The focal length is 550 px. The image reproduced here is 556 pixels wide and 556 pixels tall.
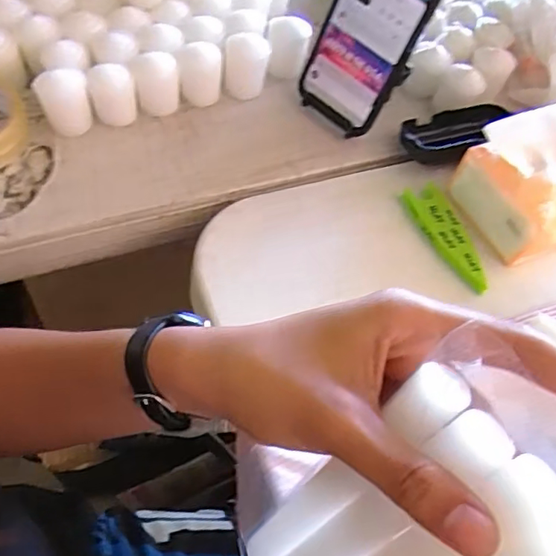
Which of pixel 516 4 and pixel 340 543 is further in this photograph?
pixel 516 4

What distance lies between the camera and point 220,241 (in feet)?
1.37

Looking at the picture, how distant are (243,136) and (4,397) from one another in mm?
288

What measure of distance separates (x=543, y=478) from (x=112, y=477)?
689 millimetres

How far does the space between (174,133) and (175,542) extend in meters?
0.34

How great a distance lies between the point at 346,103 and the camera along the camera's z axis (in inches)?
18.87

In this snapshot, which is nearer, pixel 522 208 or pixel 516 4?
pixel 522 208

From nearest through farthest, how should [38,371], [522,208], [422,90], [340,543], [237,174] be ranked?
[340,543] → [38,371] → [522,208] → [237,174] → [422,90]

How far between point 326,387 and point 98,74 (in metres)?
0.36

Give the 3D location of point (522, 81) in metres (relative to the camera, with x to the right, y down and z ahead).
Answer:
(0.245, -0.197, 0.560)

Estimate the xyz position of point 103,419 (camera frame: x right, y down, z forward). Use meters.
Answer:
(-0.092, 0.075, 0.283)

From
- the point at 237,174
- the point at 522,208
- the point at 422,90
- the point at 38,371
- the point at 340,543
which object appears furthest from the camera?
the point at 422,90

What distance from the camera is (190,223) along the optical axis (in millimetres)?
454

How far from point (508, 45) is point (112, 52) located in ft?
1.22

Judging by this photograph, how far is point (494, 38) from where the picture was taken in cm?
53.4

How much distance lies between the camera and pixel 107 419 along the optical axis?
0.28 meters

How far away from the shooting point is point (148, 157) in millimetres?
451

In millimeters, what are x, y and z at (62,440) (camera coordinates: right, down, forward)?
(-126, 95, 313)

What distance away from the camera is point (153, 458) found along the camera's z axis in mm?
756

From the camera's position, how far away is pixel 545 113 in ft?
1.41

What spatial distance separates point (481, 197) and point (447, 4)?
24.2 cm

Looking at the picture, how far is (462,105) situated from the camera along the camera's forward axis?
1.728ft

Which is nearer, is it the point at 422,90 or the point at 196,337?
the point at 196,337
